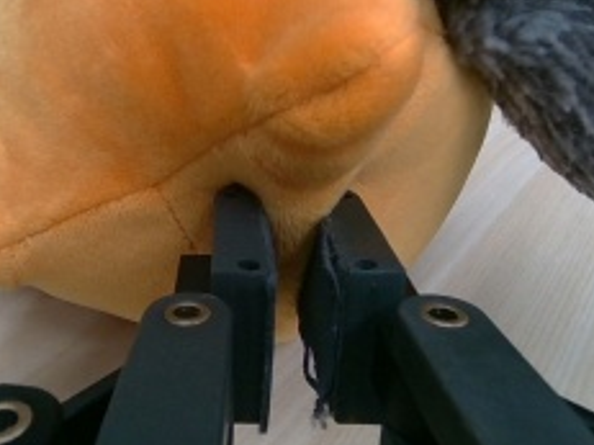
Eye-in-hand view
**how far between pixel column 255, row 268 and pixel column 487, row 389
In meters, please.**
0.033

**Which is farther from the spot the photo was taken from, pixel column 140, row 75 or pixel column 556, row 412?**
pixel column 140, row 75

**Tell me how far into the scene pixel column 361, row 410 sits, measured from the camera. In meters, please.**
0.085

**Measure pixel column 556, row 412 to pixel column 361, row 410, straight line. In meters, please.**
0.032

